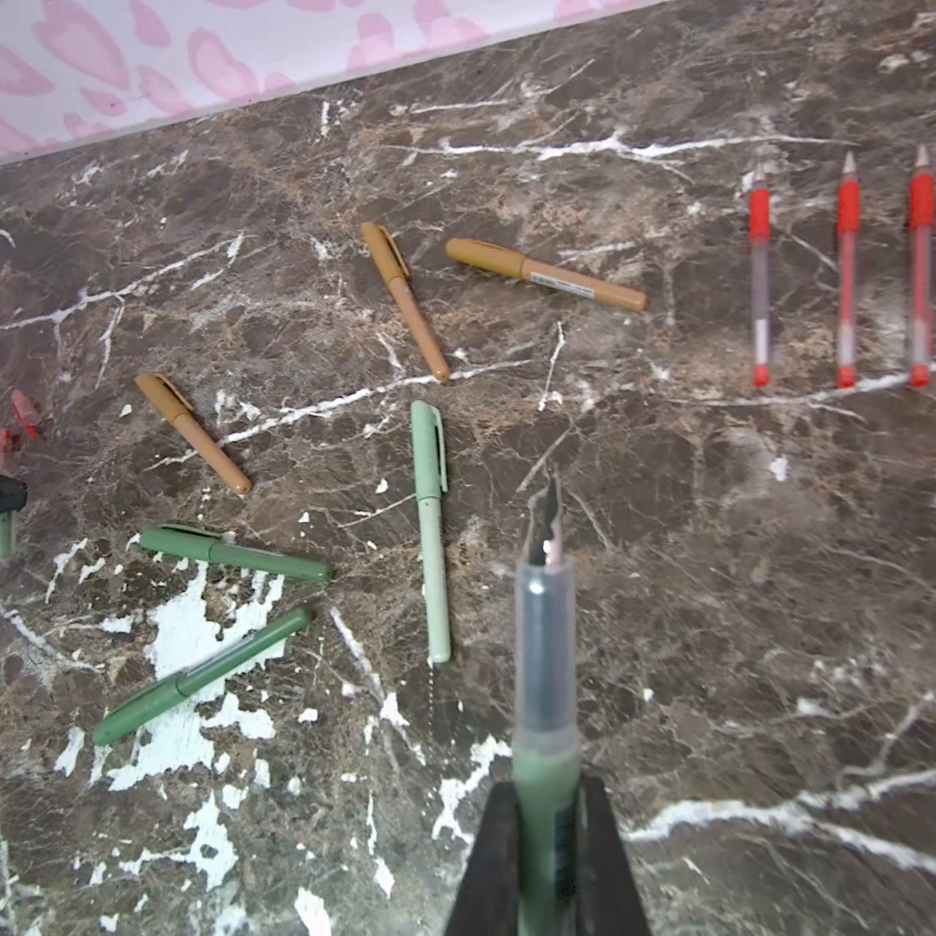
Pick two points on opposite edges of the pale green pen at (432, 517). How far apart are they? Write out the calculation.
Physical span ~ 13.5 cm
Opposite edges: (425, 402), (443, 662)
Apparent span = sqrt((443 - 425)**2 + (662 - 402)**2) = 261 px
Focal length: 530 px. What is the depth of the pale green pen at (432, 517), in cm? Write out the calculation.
Distance = focal length * physical span / apparent span = 530 * 13.5 / 261 = 27.4 cm
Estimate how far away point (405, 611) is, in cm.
28.1
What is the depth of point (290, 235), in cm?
40.5
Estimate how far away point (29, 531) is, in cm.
37.2
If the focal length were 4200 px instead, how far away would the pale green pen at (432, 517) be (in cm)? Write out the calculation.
Distance = focal length * physical span / apparent span = 4200 * 13.5 / 261 = 217.2 cm
